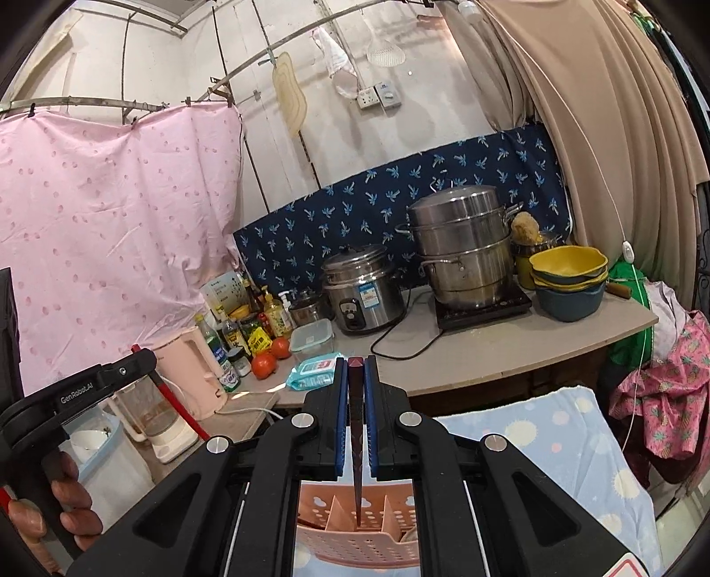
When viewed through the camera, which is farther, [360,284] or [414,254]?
[414,254]

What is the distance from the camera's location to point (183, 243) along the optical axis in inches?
36.44

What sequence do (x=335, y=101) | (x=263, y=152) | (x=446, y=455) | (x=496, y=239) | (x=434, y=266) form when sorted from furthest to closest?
(x=263, y=152), (x=335, y=101), (x=434, y=266), (x=496, y=239), (x=446, y=455)

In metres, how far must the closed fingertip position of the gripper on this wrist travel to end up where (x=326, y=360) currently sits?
0.64

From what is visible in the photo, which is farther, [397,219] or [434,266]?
[397,219]

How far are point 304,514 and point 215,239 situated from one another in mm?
1103

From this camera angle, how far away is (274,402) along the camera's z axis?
2.184 ft

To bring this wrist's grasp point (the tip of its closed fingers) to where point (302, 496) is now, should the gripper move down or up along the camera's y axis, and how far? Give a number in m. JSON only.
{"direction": "down", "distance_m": 0.217}

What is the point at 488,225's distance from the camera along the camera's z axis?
0.63 m

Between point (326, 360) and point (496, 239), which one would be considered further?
point (326, 360)

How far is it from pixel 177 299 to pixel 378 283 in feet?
2.42

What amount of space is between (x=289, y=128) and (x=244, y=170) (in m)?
0.42

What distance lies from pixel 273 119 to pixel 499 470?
1.42 metres

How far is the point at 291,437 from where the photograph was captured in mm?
67

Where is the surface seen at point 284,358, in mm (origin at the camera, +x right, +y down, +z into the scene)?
(-254, 210, 930)

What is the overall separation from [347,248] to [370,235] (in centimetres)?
11.0

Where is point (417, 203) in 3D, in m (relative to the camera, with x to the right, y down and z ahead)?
(0.170, -0.266, 0.724)

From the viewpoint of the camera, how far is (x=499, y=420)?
0.42m

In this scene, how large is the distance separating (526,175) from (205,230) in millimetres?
1285

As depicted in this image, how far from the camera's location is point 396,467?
0.06 metres

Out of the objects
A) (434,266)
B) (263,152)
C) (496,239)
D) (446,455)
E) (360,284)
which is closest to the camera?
(446,455)

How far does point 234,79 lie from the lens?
0.99 meters

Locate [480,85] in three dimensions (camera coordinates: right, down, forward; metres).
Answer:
(0.510, -0.878, 0.796)

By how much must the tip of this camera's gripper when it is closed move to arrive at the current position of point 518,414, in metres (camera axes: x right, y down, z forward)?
(0.300, 0.181, 0.289)

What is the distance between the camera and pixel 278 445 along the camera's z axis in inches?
2.49

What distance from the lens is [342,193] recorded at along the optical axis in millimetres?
1029

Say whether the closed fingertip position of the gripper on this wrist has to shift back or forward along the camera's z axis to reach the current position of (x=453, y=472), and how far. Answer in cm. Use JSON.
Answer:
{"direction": "back", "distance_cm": 7.8}
